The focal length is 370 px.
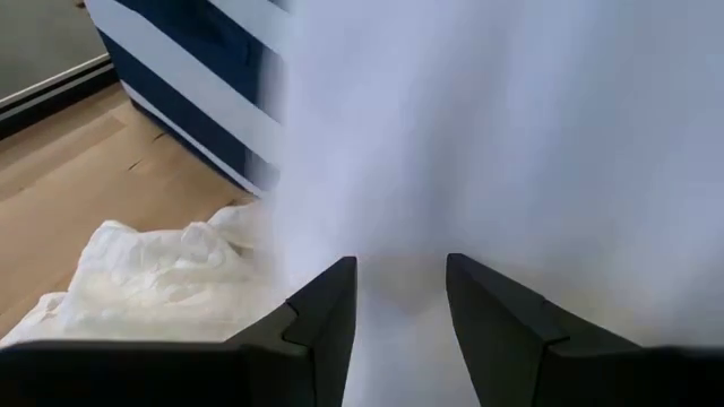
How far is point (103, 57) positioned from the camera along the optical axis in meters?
0.420

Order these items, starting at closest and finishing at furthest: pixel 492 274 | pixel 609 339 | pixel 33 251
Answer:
pixel 609 339
pixel 492 274
pixel 33 251

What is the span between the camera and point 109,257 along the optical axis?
0.287 metres

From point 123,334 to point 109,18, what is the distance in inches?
10.28

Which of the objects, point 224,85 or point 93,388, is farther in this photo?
point 224,85

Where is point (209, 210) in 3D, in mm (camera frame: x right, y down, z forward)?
(-165, 4, 390)

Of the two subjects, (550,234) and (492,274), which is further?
(550,234)

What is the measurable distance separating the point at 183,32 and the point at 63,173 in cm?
21.5

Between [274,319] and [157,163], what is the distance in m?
0.396

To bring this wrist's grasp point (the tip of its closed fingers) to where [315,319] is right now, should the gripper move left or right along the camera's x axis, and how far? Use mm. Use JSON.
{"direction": "left", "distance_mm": 19}

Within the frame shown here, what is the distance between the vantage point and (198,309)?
25.5 centimetres

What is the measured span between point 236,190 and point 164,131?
0.359 ft

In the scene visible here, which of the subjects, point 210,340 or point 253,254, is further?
point 253,254

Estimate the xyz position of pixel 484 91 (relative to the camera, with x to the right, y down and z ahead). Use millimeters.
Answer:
(37, -35, 111)

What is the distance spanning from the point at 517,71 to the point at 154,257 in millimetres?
288

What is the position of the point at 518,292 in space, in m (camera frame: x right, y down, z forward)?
(0.033, 0.018, 0.077)

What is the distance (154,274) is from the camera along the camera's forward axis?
0.277m

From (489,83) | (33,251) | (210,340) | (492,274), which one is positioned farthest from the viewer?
(33,251)

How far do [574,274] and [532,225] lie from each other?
2.1 centimetres

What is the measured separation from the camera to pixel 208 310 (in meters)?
0.255

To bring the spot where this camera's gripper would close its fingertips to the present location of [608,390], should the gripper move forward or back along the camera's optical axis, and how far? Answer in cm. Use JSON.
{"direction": "back", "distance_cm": 6.6}

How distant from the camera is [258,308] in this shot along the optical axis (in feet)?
0.878

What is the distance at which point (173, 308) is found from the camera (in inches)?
9.94

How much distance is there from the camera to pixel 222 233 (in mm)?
323

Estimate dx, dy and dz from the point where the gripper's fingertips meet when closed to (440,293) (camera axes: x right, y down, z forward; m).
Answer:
(0.017, 0.011, 0.019)

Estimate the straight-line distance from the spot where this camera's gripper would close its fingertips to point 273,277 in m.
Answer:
0.219

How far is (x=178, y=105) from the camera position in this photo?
0.352m
